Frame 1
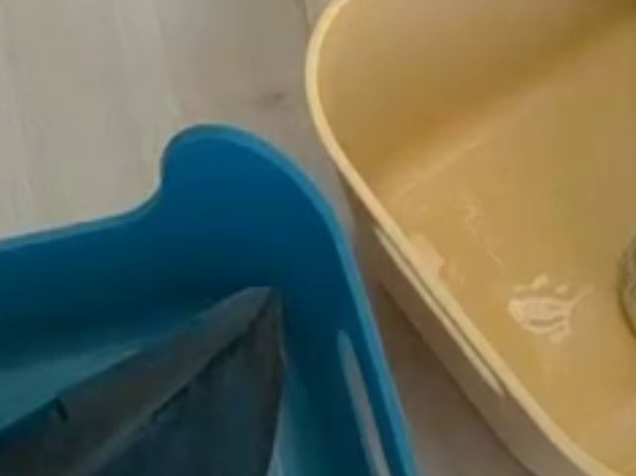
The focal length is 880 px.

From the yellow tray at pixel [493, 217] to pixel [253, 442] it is 18 centimetres.
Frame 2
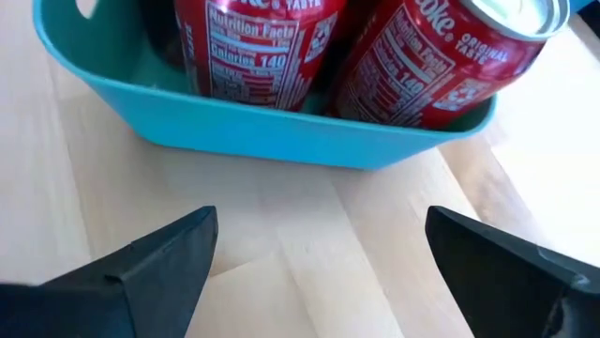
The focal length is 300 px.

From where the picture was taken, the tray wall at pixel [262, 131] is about 15 centimetres away.
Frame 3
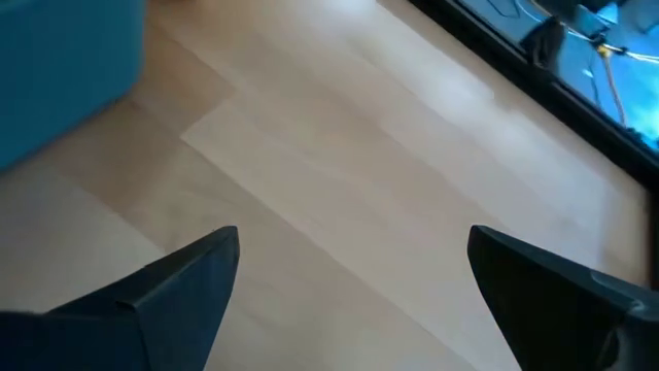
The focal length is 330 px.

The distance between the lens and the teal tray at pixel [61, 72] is 12 centimetres.
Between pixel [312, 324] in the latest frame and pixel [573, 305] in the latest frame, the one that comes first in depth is pixel [573, 305] in the latest frame.
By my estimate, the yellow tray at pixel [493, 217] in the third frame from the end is 27 centimetres from the camera.
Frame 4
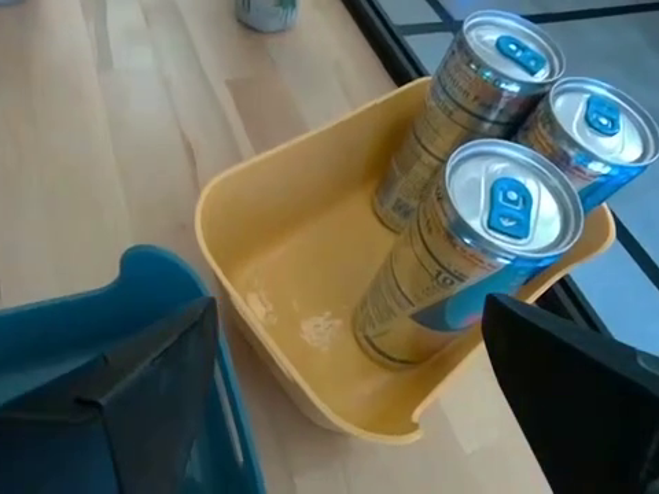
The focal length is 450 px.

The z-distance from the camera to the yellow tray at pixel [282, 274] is 28 centimetres.
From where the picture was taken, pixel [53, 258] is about 25 centimetres away.
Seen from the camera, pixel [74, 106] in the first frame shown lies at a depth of 29 centimetres.
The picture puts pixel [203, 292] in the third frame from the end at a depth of 16 centimetres.
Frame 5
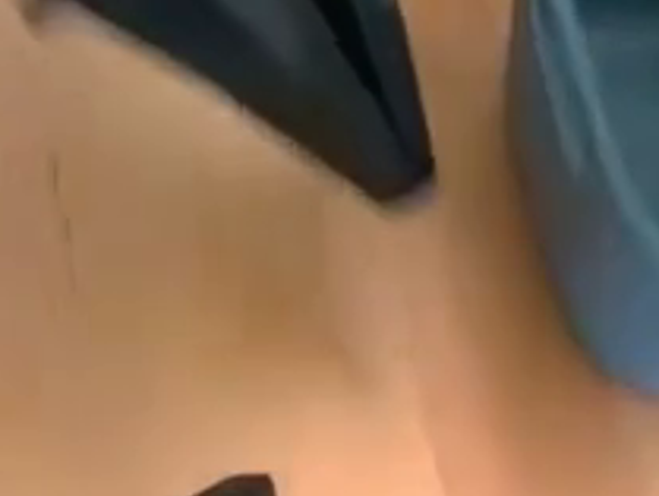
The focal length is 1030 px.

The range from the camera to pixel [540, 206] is 26 centimetres.
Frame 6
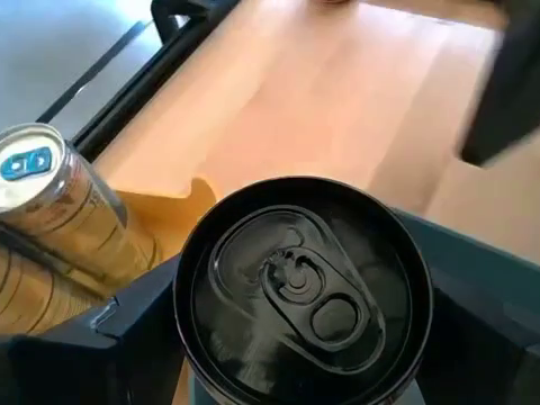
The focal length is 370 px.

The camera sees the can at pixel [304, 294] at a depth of 8 centimetres.
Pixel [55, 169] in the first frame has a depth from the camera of 28 centimetres.
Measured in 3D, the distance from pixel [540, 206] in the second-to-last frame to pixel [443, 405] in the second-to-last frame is 6 centimetres.
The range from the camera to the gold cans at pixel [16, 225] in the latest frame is 16 centimetres.
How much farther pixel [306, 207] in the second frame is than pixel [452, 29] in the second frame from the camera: 8 centimetres.
